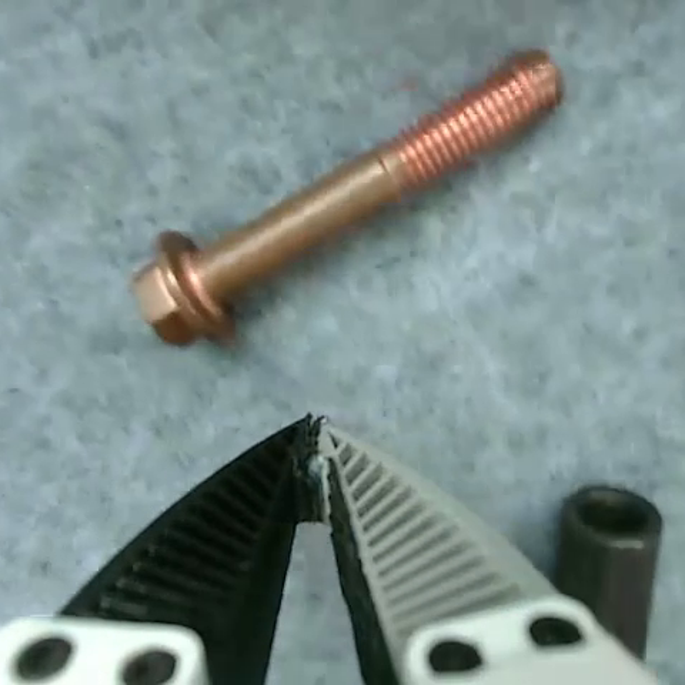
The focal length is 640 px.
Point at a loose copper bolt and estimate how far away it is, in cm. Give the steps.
Location: (337, 200)
Endpoints: (142, 311), (561, 97)
Size in pixels = √((561 − 142)² + (311 − 97)²) = 470 px
Actual size ≈ 7.7 cm
Depth = focal length × actual size ÷ size in pixels = 640 × 7.7 ÷ 470 = 10.5 cm
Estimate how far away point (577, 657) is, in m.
0.072
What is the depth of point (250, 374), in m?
0.126
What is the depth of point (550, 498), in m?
0.133
